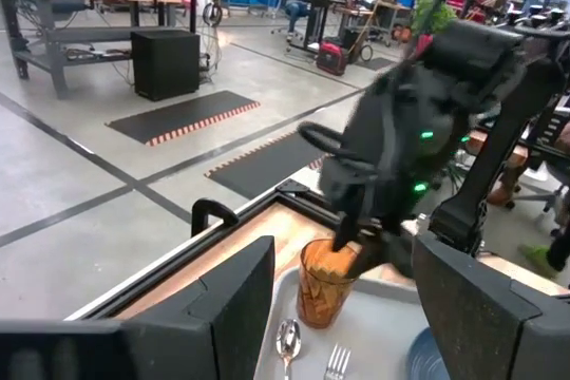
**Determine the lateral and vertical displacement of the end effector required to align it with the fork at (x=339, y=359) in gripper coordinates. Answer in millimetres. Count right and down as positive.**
(21, 337)

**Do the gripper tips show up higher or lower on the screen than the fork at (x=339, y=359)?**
higher

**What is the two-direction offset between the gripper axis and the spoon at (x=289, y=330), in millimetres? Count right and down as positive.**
(-51, 306)

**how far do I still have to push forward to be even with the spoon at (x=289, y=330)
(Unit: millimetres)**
305

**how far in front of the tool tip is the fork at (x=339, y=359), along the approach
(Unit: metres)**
0.282

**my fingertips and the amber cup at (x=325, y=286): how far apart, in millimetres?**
379

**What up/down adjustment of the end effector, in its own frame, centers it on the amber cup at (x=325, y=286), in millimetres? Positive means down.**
228

